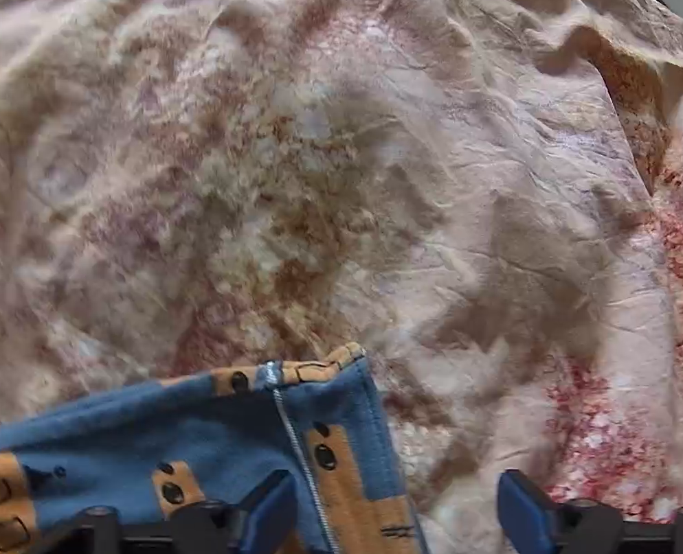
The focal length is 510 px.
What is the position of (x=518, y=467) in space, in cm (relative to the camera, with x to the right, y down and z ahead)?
(7.5, 8.0, 19.9)

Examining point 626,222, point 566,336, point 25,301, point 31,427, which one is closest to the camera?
point 31,427

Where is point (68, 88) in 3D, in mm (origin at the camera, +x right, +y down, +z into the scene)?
(-116, -83, 184)

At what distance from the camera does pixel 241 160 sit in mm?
197

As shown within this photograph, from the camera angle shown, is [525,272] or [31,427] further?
[525,272]

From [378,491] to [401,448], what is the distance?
30 mm

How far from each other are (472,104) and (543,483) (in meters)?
0.185

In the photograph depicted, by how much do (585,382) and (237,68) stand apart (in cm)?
22.1

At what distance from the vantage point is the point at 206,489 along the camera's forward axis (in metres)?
0.148

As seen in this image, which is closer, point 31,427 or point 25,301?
point 31,427

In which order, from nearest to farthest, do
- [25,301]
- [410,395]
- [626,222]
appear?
[25,301]
[410,395]
[626,222]

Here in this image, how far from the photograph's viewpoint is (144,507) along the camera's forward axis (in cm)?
13.9

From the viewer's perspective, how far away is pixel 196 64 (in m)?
0.205

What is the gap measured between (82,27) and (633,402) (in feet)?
1.052

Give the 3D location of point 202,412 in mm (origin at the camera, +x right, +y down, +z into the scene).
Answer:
(-44, 41, 152)

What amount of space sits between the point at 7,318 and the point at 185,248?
0.073 meters

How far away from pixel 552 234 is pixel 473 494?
0.124m

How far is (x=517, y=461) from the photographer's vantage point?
0.656 feet

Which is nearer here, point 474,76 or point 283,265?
point 283,265

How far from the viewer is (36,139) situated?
0.175 metres

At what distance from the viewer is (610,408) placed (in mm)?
224

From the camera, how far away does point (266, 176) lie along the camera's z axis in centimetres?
19.8

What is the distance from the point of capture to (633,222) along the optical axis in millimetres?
264
